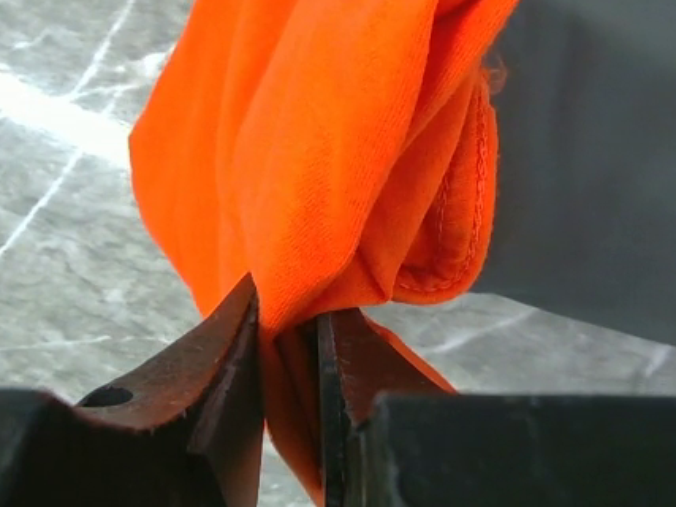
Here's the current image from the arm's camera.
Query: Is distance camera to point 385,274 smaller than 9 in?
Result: Yes
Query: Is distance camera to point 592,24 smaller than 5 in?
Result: No
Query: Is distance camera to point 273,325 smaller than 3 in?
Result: No
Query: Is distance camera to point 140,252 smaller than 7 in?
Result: No
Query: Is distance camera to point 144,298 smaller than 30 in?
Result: Yes
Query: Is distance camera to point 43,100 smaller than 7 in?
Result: No
